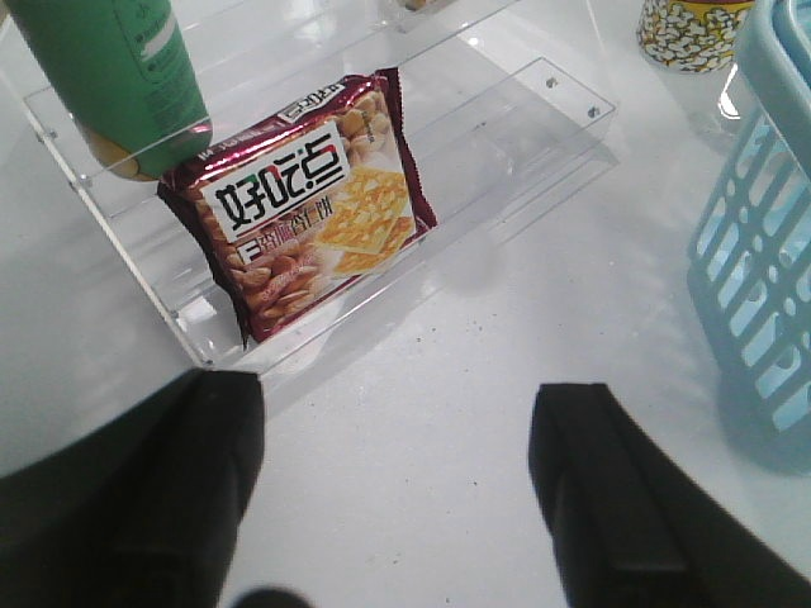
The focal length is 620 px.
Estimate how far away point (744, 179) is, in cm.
33.0
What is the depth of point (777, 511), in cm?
34.0
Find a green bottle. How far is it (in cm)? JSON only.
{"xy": [121, 77], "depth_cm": 28.4}
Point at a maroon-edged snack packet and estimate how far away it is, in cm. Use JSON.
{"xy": [311, 202], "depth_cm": 34.5}
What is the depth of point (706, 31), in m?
0.50
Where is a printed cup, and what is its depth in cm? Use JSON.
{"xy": [689, 31], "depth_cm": 50.3}
